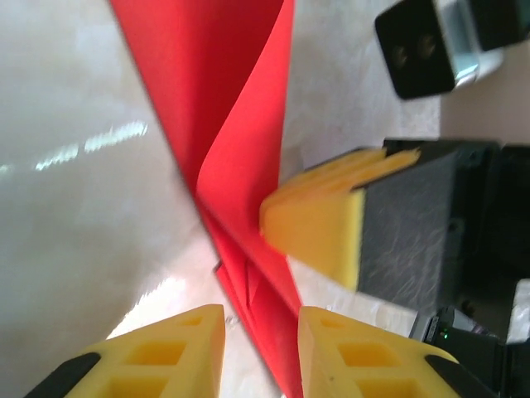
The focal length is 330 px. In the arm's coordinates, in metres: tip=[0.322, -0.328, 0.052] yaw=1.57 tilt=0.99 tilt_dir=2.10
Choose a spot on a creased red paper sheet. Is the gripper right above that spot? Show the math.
Creased red paper sheet: pixel (212, 57)
Going straight down, the gripper lands at: (186, 298)
Offset right in the image ≈ 0.005 m
Offset up in the image ≈ 0.084 m
Image right, in the arm's axes = (cos(yaw), sin(yaw)) = (cos(1.57), sin(1.57)) = (0.001, 1.000)
Image up, in the arm's axes = (-sin(yaw), cos(yaw)) = (-1.000, 0.001)
Move = offset right × image right + offset up × image up = 0.005 × (0.001, 1.000) + 0.084 × (-1.000, 0.001) = (-0.084, 0.005) m
Goal = tip + move = (0.322, -0.328) + (-0.084, 0.005) = (0.238, -0.323) m
Length of the move = √((-0.084)² + 0.005²) = 0.084 m
Lined up (within 0.02 m)? 0.084 ≥ 0.02, so no
